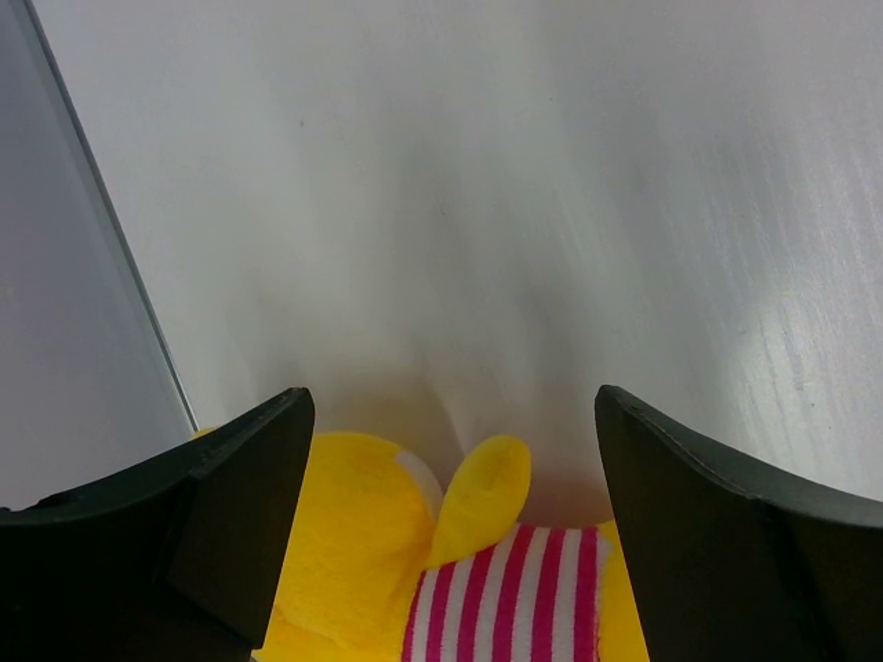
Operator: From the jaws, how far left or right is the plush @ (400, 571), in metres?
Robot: 0.017 to the left
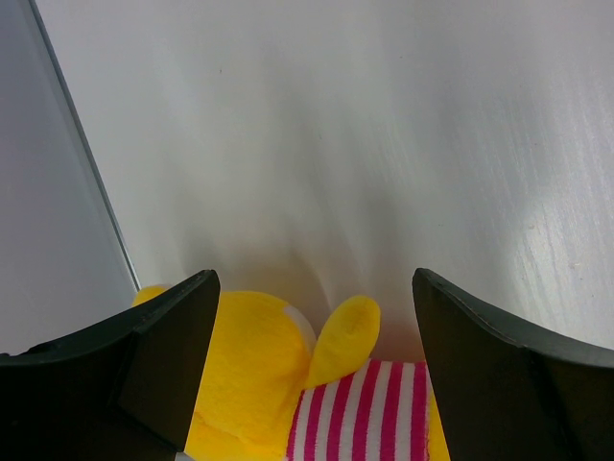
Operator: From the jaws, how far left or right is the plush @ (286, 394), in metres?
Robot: 0.013 to the left
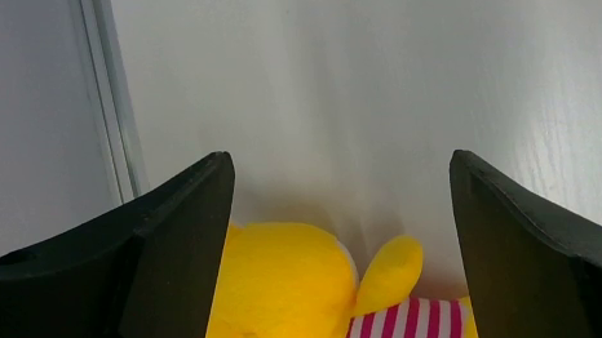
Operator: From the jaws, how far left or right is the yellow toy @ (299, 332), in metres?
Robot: 0.020 to the left
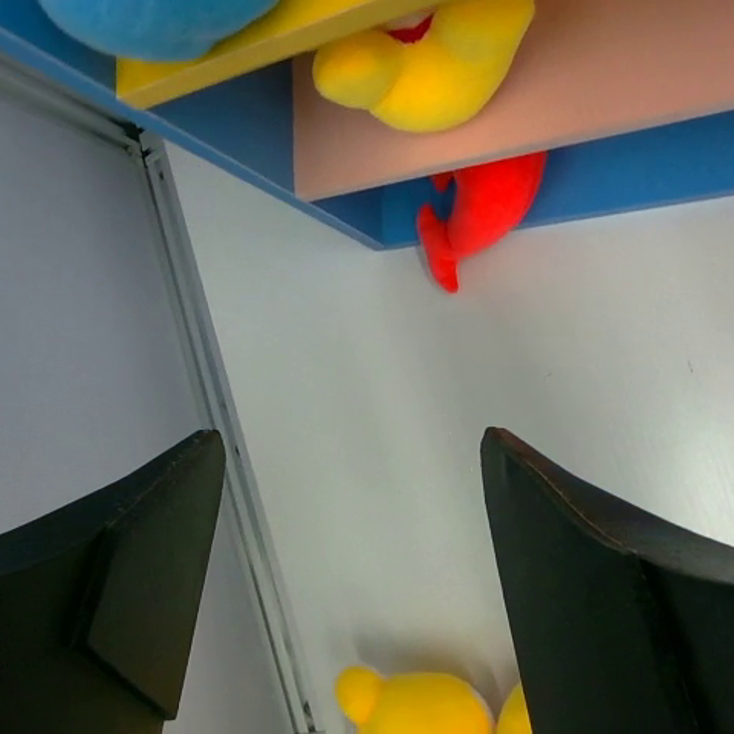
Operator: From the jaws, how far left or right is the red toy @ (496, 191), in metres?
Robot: 0.093 to the right
